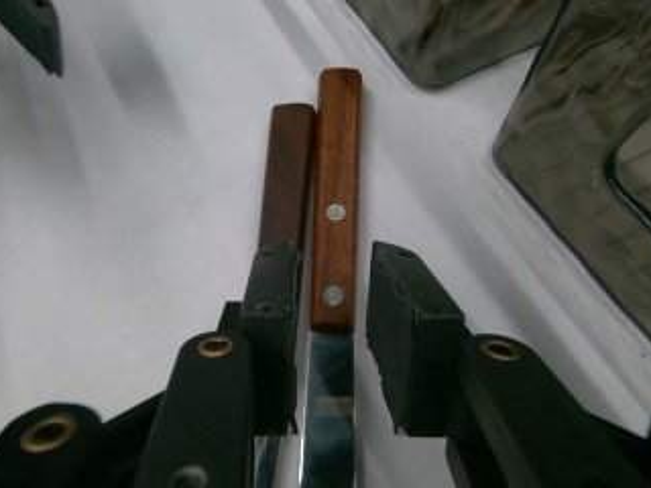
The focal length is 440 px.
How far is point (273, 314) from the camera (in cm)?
6.9
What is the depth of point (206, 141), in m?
0.171
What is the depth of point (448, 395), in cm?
6.9
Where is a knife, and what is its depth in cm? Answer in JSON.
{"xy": [328, 411], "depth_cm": 12.0}
